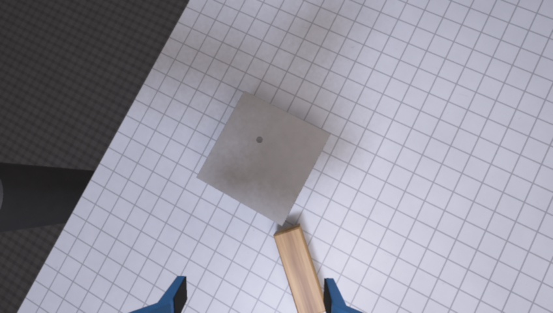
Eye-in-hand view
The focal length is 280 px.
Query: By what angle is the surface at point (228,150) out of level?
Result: 0 deg
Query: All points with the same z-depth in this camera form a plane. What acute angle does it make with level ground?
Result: 9 deg
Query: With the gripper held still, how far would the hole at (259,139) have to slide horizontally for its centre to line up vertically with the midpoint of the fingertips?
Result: 9 centimetres
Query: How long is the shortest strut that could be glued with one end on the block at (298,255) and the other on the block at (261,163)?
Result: 1 centimetre
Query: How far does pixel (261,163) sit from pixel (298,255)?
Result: 10 centimetres
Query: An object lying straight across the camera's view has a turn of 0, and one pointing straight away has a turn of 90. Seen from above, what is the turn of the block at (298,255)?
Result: 72 deg
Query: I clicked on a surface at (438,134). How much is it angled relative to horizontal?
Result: 0 deg
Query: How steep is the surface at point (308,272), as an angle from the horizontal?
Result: 0 deg
